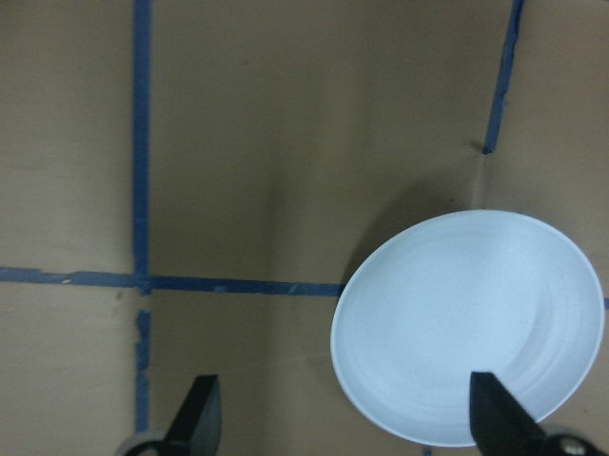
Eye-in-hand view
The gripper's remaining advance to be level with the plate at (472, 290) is 19.5 cm.
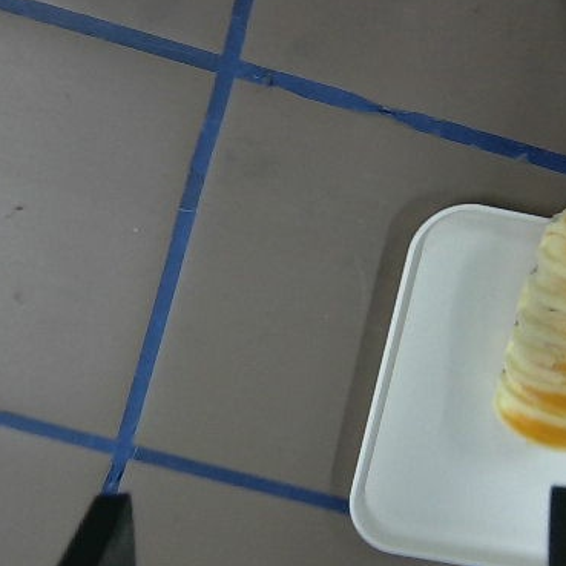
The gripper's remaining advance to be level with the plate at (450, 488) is 27.7 cm.
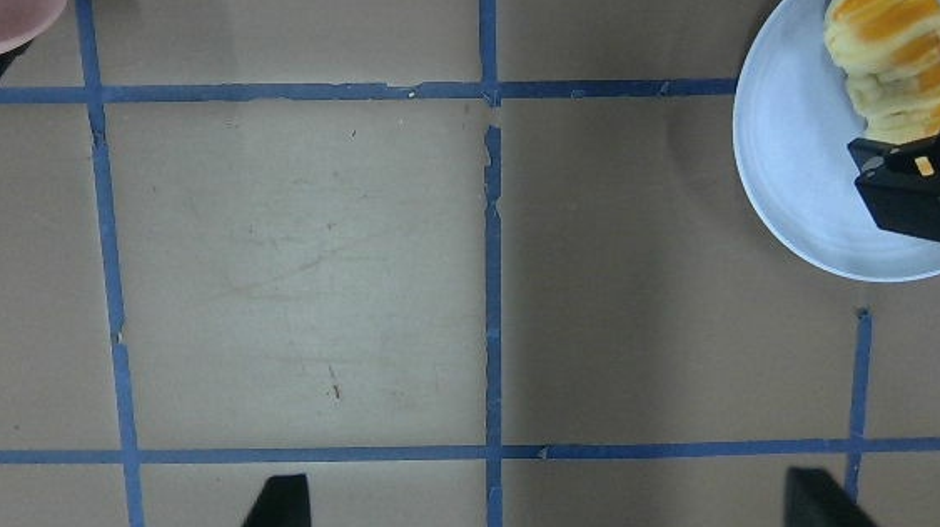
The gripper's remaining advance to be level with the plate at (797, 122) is 32.4 cm.
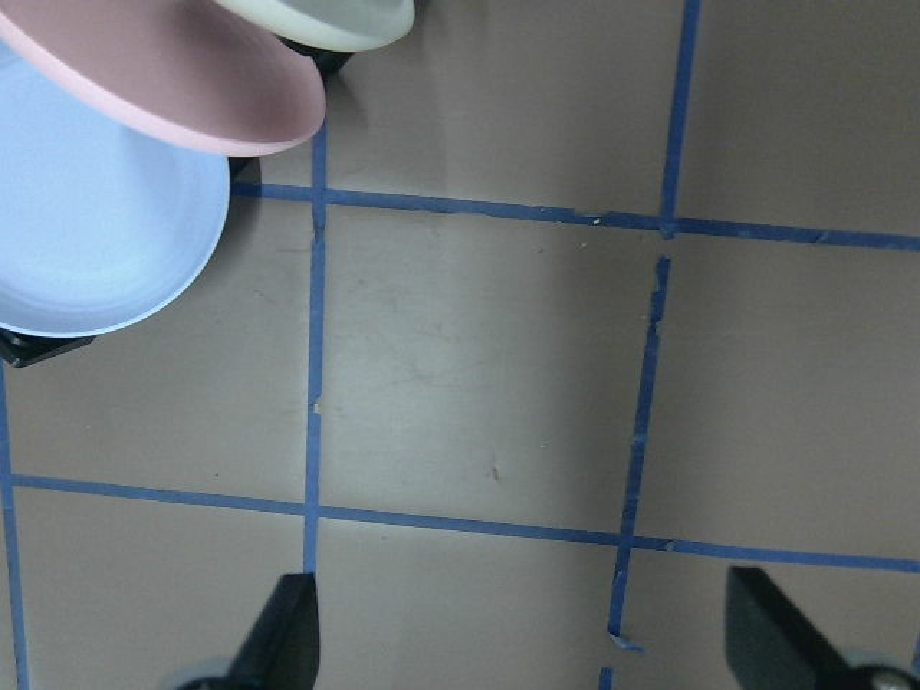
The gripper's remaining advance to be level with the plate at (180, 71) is 19.2 cm.
